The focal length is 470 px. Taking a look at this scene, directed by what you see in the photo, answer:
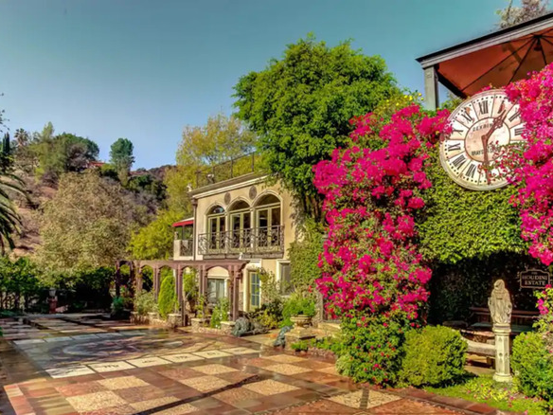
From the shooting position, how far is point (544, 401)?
21.3 ft

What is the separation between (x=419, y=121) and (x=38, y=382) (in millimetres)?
8559

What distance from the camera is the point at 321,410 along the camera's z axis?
683cm

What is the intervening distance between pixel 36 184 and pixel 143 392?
52.8 m

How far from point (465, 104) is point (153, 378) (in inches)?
302

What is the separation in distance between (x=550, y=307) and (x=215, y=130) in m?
32.7

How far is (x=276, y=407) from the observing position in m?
7.03

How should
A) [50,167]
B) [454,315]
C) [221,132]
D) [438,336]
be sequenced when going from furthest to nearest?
[50,167] > [221,132] > [454,315] > [438,336]

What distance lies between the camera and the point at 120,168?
57978mm

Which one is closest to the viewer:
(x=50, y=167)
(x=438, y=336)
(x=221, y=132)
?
(x=438, y=336)

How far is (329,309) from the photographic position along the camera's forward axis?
8816 millimetres

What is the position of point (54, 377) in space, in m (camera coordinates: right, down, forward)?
(-4.29, 3.30, 9.40)

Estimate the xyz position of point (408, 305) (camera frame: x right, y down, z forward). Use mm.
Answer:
(2275, 1688, 7870)

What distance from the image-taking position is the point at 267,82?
642 inches

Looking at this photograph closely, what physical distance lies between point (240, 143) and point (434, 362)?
3010 cm

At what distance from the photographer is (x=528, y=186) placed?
597 cm

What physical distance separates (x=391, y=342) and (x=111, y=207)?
28.6 metres

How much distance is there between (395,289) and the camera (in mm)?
7861

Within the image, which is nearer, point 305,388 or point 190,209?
point 305,388

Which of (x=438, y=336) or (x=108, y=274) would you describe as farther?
(x=108, y=274)

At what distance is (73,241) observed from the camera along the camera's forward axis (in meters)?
28.2

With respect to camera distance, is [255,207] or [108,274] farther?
[108,274]

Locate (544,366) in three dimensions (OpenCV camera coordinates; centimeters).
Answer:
(368, 218, 613)
